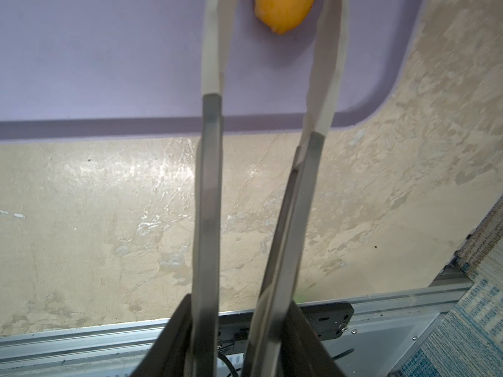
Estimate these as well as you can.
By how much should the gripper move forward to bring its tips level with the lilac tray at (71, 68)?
~7.6 centimetres
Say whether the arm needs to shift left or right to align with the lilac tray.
left
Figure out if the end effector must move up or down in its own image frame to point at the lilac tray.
up
